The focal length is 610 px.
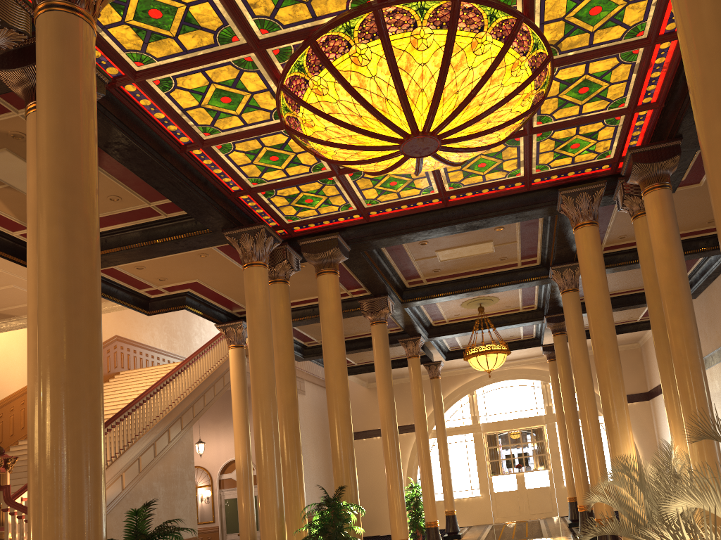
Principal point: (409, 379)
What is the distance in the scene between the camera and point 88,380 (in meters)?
3.67

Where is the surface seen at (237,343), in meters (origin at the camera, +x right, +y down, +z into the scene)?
(-3.74, -0.77, 13.34)

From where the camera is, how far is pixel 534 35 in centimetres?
584

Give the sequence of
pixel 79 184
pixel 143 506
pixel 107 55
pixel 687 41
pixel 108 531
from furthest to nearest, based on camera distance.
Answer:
pixel 108 531 → pixel 107 55 → pixel 143 506 → pixel 79 184 → pixel 687 41

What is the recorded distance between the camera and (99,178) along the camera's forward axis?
25.0ft

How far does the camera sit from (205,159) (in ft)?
24.5

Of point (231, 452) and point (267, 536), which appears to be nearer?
point (267, 536)

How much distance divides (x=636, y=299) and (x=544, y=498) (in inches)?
404

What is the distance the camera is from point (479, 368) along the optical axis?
48.9 feet

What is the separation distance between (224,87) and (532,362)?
20.1m

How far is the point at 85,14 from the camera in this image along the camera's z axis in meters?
4.10

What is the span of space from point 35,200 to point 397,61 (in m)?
3.29

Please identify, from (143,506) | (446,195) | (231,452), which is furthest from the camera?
(231,452)

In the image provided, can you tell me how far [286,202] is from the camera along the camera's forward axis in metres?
8.78

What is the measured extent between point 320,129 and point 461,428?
62.6 feet

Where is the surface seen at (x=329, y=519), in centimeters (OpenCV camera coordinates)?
(-105, 192, 830)

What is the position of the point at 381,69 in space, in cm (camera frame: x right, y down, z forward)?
(-29, -287, 568)

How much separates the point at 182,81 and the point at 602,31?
4169mm

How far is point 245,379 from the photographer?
43.7 feet

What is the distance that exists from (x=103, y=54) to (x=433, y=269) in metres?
7.66

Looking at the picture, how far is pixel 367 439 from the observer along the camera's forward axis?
2574 centimetres

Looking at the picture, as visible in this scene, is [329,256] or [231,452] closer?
[329,256]

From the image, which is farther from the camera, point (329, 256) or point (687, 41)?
point (329, 256)
